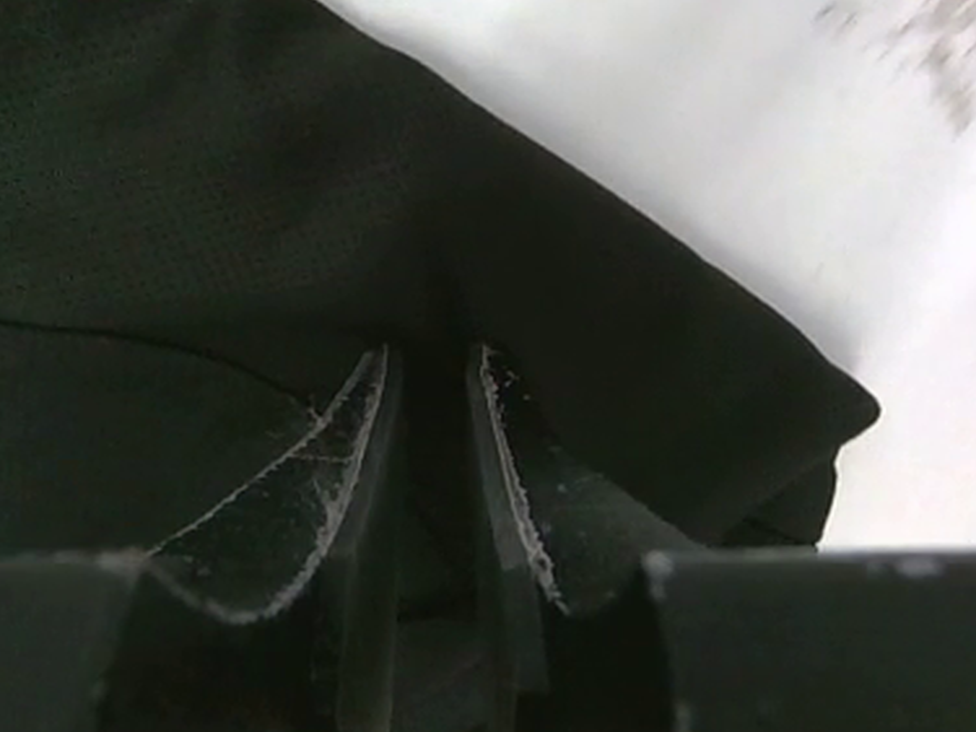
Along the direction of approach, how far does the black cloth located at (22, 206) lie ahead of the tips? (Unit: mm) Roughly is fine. 8
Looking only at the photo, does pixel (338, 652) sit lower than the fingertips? yes
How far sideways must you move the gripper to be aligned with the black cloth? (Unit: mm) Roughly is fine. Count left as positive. 53
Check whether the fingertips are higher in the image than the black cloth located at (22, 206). no
